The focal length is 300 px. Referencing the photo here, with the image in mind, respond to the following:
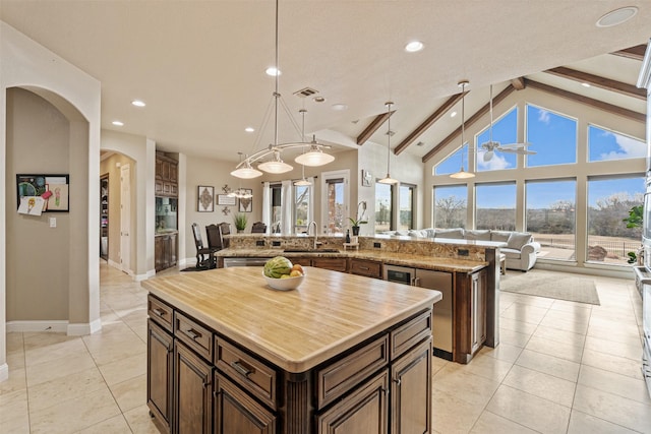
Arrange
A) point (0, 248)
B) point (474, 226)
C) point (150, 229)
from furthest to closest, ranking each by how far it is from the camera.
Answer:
point (474, 226) > point (150, 229) > point (0, 248)

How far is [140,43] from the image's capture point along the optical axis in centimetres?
257

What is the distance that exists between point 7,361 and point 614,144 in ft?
34.2

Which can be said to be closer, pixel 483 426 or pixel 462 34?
pixel 483 426

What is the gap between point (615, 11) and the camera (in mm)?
2107

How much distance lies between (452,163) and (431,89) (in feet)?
21.2

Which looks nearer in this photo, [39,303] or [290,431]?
[290,431]

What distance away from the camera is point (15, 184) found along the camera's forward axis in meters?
3.32

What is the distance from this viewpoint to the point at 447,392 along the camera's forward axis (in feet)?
7.55

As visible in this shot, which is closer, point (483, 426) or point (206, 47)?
point (483, 426)

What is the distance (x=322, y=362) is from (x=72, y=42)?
3.29 m

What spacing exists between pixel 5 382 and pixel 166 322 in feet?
6.24

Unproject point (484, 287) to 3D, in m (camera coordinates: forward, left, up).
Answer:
(2.97, -1.57, -0.69)

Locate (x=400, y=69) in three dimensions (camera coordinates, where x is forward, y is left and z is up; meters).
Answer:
(3.03, -0.75, 1.49)

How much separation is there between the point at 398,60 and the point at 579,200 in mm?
6905

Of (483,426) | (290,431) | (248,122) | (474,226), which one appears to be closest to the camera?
(290,431)

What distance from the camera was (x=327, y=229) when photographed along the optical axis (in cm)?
782

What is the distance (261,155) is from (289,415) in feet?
5.76

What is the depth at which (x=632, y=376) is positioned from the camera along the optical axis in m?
2.49

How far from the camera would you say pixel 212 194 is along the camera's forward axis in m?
8.17

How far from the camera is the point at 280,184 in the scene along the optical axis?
29.2 feet

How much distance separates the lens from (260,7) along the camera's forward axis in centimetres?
211

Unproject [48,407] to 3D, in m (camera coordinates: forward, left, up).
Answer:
(2.10, 1.94, -1.33)
